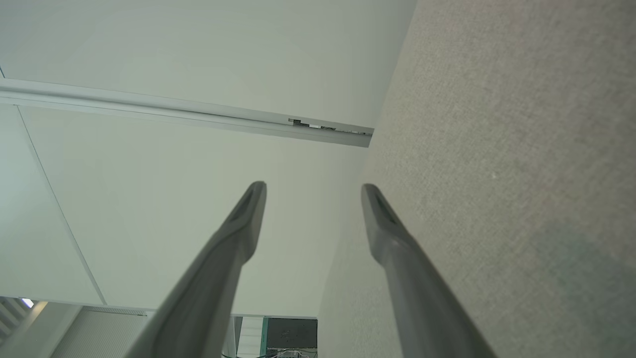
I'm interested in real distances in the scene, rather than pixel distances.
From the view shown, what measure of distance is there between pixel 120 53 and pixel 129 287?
99.2cm

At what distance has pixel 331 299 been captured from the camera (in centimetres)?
53.2

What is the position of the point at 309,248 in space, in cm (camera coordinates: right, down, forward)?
(-2.6, 29.5, 97.5)

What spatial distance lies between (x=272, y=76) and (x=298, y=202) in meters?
0.41

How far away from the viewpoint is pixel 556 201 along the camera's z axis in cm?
11.6

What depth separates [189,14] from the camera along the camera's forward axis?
534mm

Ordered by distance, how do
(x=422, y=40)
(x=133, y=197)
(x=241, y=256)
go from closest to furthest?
(x=241, y=256) → (x=422, y=40) → (x=133, y=197)

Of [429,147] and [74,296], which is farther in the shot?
[74,296]

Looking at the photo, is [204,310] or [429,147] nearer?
[204,310]

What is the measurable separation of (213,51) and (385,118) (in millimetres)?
468

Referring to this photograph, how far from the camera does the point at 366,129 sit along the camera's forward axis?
71.0 cm

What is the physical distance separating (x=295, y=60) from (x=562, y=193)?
0.59 metres

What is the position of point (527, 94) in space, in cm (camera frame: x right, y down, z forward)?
(12.3, -4.7, 13.6)

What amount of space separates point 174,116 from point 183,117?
0.084 feet

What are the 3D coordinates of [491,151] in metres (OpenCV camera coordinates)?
(0.115, -0.015, 0.156)

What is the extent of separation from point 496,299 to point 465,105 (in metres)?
0.14

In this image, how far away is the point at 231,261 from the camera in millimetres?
73

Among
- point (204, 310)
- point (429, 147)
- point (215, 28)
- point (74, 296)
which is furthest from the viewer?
point (74, 296)

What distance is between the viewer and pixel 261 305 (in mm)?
1186

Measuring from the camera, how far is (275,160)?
29.44 inches

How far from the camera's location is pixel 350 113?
67.9 centimetres

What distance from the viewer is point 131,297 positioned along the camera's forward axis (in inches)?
42.72

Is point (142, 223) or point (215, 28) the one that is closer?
point (215, 28)
